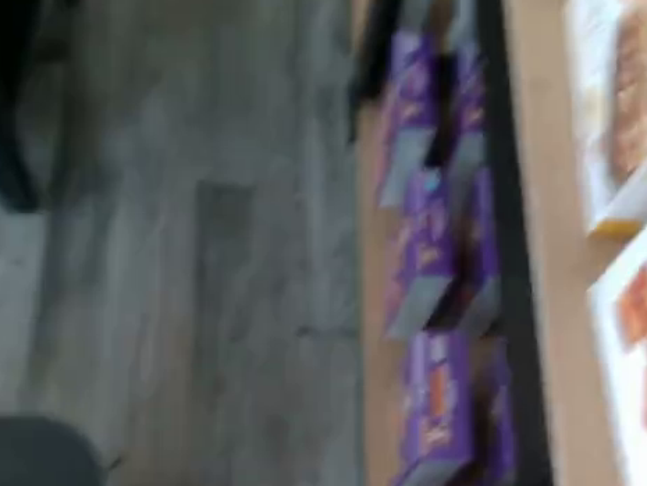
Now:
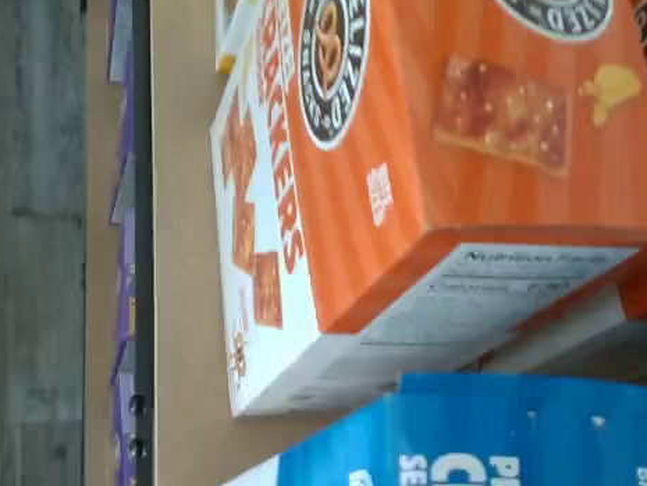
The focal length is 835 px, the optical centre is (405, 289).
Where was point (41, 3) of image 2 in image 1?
[315, 143]
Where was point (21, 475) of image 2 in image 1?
out of view
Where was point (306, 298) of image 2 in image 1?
out of view
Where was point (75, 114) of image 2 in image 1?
[347, 240]
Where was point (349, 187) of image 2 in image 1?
out of view
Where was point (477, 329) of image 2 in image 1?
out of view
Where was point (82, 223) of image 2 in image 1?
[358, 338]
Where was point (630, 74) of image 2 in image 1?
out of view
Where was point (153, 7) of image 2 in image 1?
[527, 180]
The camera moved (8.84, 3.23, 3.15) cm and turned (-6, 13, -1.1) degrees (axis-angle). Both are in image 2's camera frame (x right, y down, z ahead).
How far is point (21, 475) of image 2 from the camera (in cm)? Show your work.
Match in image 1: out of view, so can't triangulate
Estimated depth ~ 97.3 cm
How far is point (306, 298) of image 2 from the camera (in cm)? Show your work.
Match in image 1: out of view, so can't triangulate
Estimated depth ~ 25.4 cm
